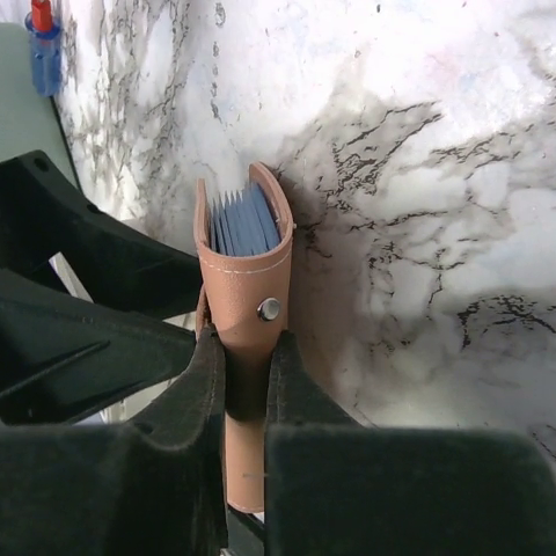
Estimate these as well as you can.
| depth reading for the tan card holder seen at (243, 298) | 11.5 cm |
